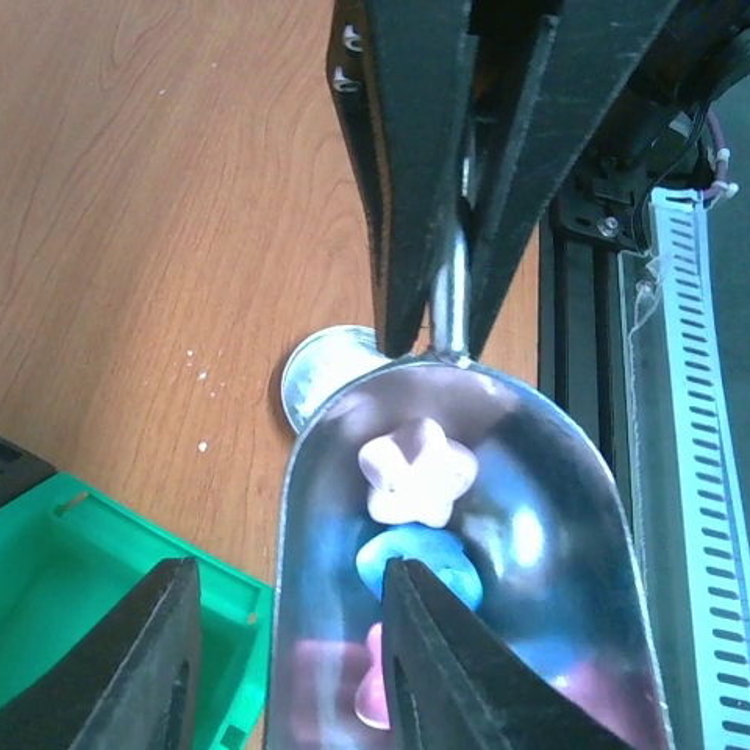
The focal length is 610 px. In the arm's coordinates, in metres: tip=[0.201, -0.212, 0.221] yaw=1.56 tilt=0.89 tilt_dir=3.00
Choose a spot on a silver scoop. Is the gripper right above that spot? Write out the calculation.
Silver scoop: at (539, 522)
Where the gripper would land: (283, 605)
Gap right in the image ≈ 0.051 m
Gap up in the image ≈ 0.016 m
Image right, in the arm's axes = (cos(yaw), sin(yaw)) = (cos(1.56), sin(1.56)) = (0.011, 1.000)
Image up, in the arm's axes = (-sin(yaw), cos(yaw)) = (-1.000, 0.011)
Move = gap right · image right + gap up · image up = 0.051 · (0.011, 1.000) + 0.016 · (-1.000, 0.011) = (-0.015, 0.051) m
New position = tip + move = (0.201, -0.212) + (-0.015, 0.051) = (0.186, -0.161) m
Distance to move = √((-0.015)² + 0.051²) = 0.053 m
Lined up (within 0.02 m)? 0.053 ≥ 0.02, so no
